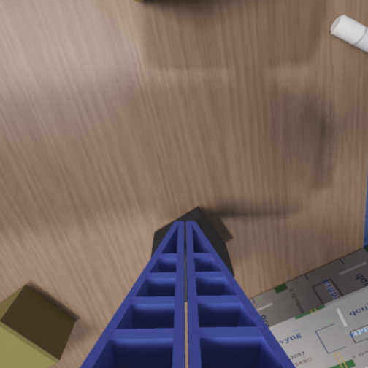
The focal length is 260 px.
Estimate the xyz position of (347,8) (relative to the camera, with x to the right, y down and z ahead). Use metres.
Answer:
(0.067, -0.073, 0.107)

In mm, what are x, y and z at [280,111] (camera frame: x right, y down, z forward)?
(46, -34, 123)

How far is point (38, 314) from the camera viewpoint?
0.506 ft

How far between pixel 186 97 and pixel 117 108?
3.2 centimetres

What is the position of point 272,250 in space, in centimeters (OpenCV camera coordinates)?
(5.2, 3.9, 15.5)

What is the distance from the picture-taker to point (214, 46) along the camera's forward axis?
112 millimetres

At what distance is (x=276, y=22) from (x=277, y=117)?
0.129 ft

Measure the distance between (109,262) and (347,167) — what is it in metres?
0.141

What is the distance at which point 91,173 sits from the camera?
0.133 m

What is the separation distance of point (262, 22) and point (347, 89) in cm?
5.1

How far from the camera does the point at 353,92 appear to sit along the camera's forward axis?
0.121 m

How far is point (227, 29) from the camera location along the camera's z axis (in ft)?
0.359

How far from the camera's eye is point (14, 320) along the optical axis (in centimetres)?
14.2

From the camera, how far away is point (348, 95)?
0.398 feet

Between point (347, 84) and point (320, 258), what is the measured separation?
9.9cm

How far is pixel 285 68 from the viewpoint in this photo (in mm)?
116

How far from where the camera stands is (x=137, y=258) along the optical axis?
0.506ft

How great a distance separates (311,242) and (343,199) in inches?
1.18
